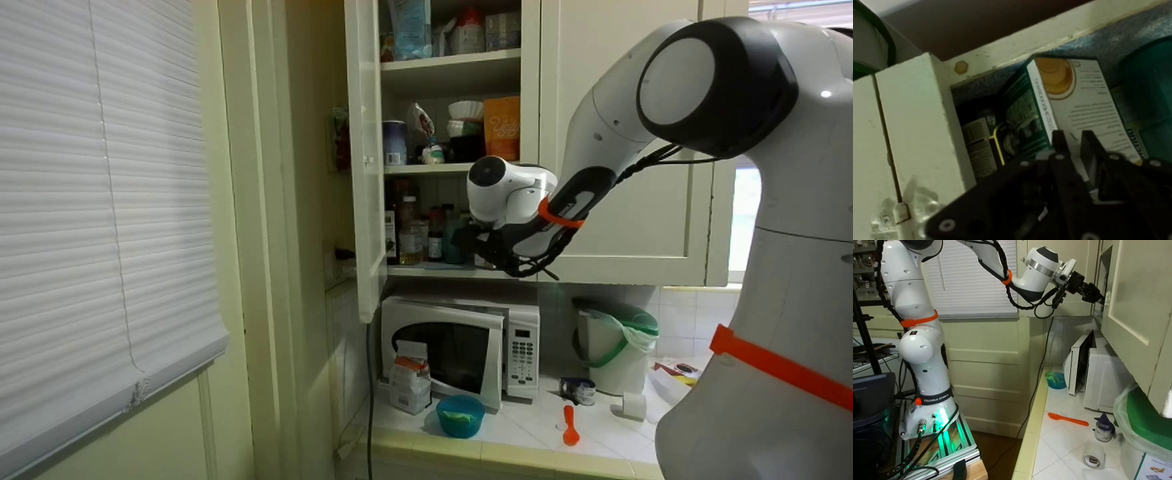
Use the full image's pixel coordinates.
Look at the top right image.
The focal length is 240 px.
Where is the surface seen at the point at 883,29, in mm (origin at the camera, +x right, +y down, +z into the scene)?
(-259, -183, 511)

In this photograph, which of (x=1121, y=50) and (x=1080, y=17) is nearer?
(x=1080, y=17)

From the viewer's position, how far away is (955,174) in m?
0.163

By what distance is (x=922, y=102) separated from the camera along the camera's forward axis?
177 millimetres

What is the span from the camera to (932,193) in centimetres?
16.4

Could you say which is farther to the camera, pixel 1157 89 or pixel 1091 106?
pixel 1157 89

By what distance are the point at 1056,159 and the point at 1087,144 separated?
4.1cm

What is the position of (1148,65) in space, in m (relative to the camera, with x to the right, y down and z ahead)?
(0.138, -0.055, 0.239)

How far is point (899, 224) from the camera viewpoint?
162 mm

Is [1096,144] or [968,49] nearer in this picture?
[1096,144]

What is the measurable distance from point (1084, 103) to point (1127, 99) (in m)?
0.191

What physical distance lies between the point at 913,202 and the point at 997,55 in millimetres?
121

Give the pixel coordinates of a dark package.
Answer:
[983, 146]

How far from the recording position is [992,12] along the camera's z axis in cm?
27.8

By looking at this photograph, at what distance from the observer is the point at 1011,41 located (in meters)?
0.191

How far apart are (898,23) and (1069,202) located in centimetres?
25.2

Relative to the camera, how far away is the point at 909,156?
0.173 metres

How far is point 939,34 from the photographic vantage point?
0.948ft

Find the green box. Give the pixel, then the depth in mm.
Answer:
[1080, 113], 189 mm
